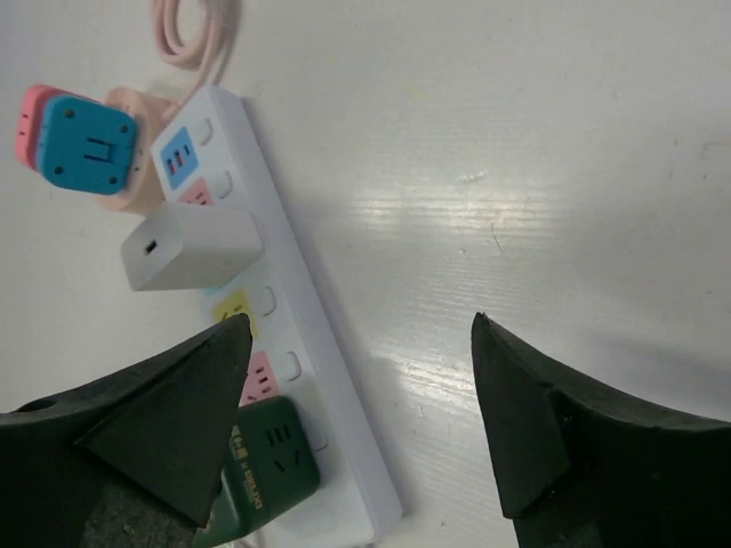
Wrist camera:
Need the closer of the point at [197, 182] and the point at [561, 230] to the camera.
point at [561, 230]
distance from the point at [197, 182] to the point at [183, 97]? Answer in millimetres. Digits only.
83
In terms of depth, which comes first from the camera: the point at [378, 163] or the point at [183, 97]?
point at [378, 163]
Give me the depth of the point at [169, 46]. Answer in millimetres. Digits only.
362
